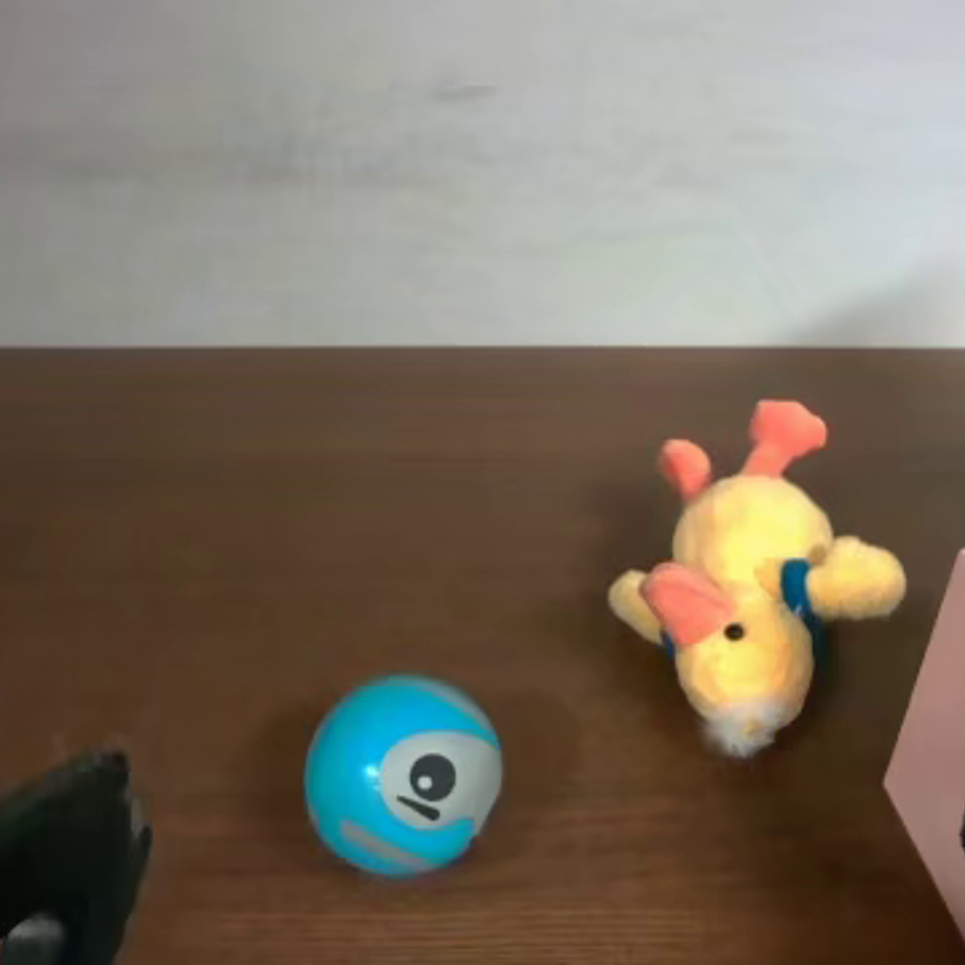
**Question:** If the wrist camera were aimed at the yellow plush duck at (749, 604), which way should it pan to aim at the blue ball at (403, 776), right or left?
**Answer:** left

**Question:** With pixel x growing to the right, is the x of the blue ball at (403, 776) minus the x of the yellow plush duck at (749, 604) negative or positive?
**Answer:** negative

